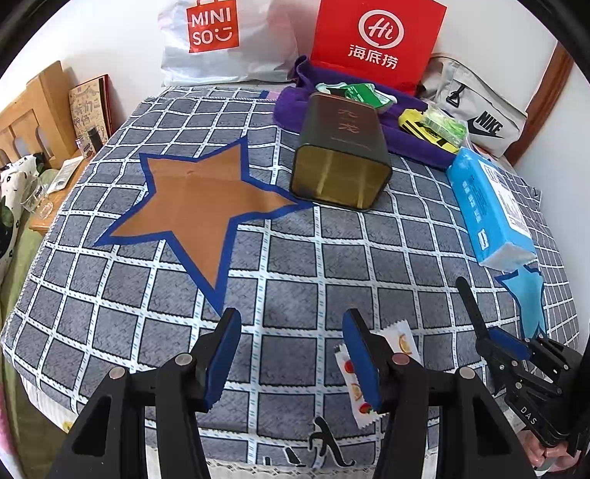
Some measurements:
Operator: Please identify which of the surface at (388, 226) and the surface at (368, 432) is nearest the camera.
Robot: the surface at (368, 432)
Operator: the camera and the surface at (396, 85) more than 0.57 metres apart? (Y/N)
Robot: N
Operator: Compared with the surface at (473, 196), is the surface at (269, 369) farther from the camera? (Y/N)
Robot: N
